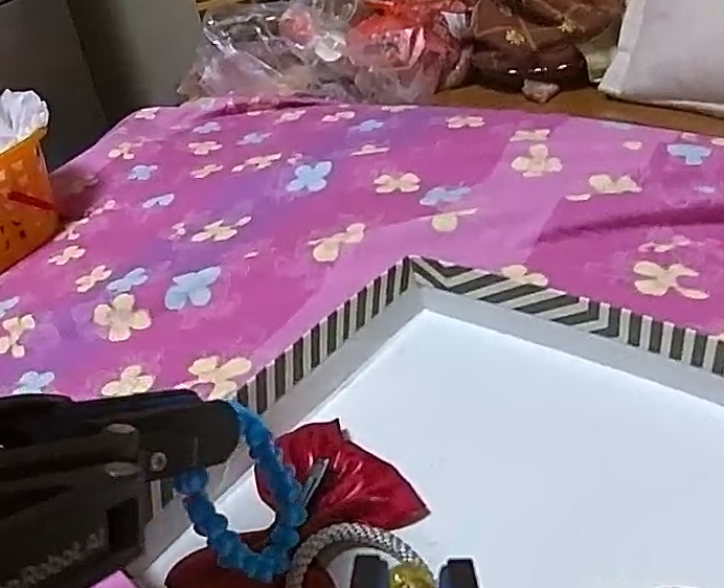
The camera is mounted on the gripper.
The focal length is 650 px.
camera distance: point [287, 399] less than point [628, 569]? Reply YES or NO. Answer: NO
Estimate depth: point [513, 29]. Answer: 79.6 centimetres
what depth is point [393, 182] at Answer: 54.7 centimetres
Would point [113, 328] be farther from the viewpoint than point [521, 505]? Reply YES or NO. Answer: YES
